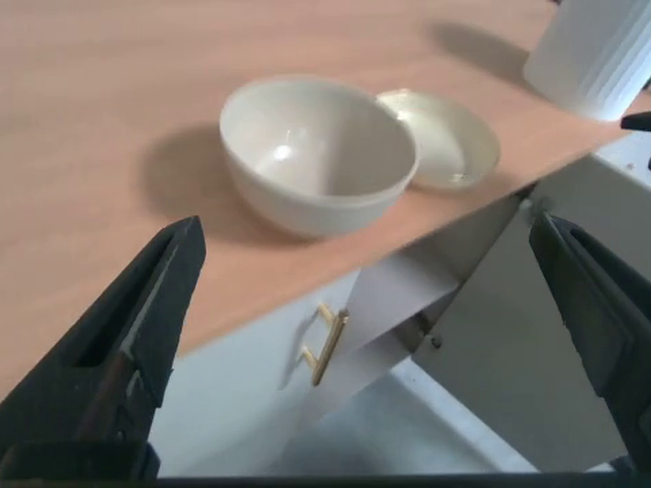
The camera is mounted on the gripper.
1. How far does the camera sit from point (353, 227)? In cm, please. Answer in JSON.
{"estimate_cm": 30.1}
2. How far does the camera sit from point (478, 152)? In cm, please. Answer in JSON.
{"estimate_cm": 46.0}
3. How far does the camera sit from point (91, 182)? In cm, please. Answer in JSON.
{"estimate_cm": 32.7}
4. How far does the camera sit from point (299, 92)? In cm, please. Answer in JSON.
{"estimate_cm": 35.3}
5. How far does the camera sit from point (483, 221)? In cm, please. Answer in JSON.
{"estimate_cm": 75.6}
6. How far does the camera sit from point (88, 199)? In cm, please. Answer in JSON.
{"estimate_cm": 31.4}
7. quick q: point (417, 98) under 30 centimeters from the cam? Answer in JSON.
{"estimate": false}
